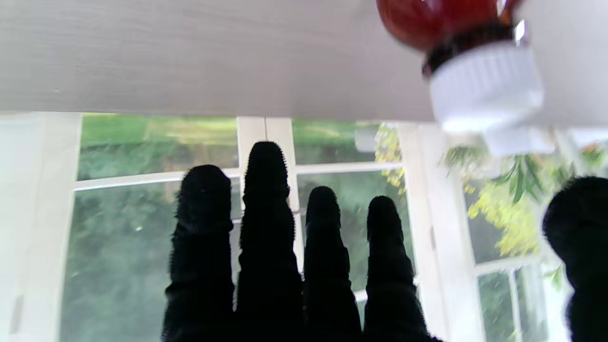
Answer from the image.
- What's the camera's distance to the surface at (26, 14)?
- approx. 18.3 centimetres
- I'd like to know the distance between the surface at (26, 14) and the surface at (549, 175).
- approx. 90.1 centimetres
- Determine whether the surface at (232, 158) is positioned at a distance of less than 50 centimetres from the camera.
- yes
- Determine whether the surface at (549, 175) or the surface at (94, 109) is closer to the camera.
- the surface at (94, 109)
- Estimate the camera's range to the surface at (83, 97).
- approx. 29.5 centimetres
